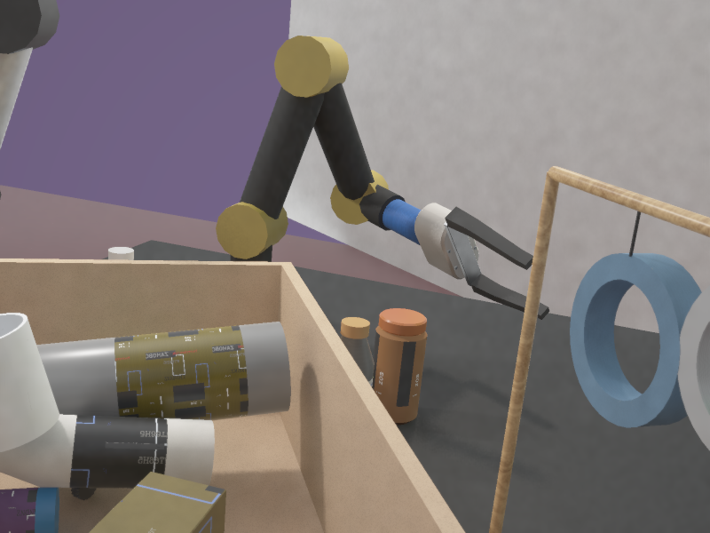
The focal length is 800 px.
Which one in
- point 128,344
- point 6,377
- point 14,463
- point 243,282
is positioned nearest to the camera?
point 6,377

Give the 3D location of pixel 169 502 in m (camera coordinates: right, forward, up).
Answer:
(-0.141, 0.602, -0.178)

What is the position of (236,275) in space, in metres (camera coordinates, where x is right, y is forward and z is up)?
(-0.137, 0.921, -0.011)

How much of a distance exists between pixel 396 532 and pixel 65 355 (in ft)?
1.147

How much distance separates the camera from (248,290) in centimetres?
93.1

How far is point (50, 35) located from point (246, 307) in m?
0.404

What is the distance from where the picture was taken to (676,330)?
1.484ft

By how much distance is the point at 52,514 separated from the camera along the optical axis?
64.9cm

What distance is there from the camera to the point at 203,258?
1.517m

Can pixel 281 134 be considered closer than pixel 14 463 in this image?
No

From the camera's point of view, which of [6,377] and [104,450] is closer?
[6,377]

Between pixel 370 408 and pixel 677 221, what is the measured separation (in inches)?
10.32

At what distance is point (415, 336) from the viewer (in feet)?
2.989

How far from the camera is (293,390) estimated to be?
0.860m

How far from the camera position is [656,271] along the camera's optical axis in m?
0.471

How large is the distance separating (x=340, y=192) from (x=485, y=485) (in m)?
0.480

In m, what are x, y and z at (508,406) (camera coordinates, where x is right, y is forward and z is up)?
(0.196, 1.017, -0.179)

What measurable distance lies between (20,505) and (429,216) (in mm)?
584

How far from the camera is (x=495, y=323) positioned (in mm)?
1316

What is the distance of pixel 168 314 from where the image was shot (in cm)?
91.3

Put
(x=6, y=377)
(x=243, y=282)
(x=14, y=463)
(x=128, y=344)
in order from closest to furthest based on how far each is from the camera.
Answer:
(x=6, y=377) → (x=14, y=463) → (x=128, y=344) → (x=243, y=282)

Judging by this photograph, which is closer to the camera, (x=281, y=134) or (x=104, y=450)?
(x=104, y=450)

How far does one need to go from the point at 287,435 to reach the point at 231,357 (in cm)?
19.0
